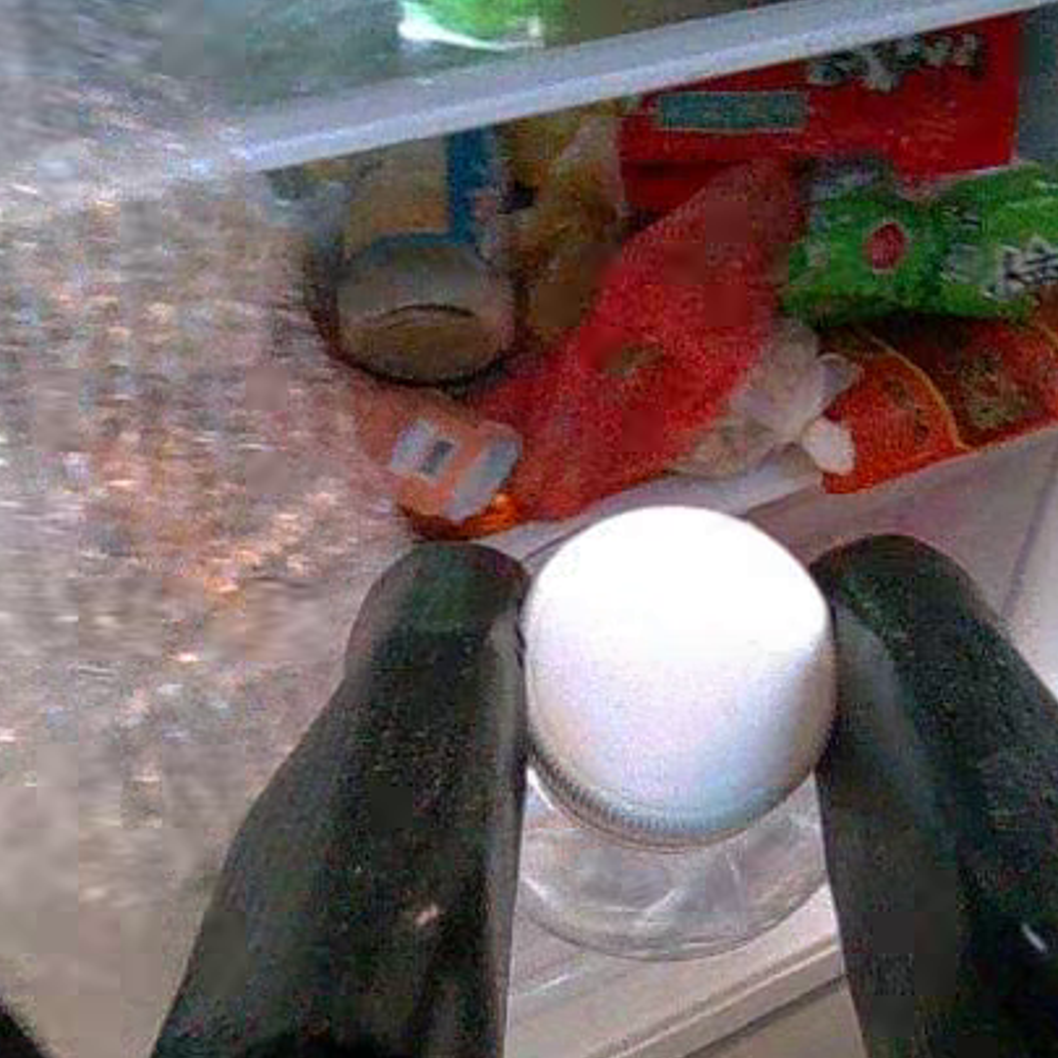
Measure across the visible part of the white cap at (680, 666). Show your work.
Real size ≈ 2.9 cm
Opposite edges: (674, 505), (687, 844)
Size in the image = √((687 - 674)² + (844 - 505)²) = 339 px
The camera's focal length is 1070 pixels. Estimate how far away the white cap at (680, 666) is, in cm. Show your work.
Distance from the camera = focal length · real size / size in the image = 1070 · 2.9 / 339 = 9.2 cm
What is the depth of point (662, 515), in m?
0.095
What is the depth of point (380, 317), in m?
0.480
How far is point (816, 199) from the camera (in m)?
0.500
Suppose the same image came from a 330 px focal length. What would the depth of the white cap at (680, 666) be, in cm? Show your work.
Distance from the camera = focal length · real size / size in the image = 330 · 2.9 / 339 = 2.8 cm
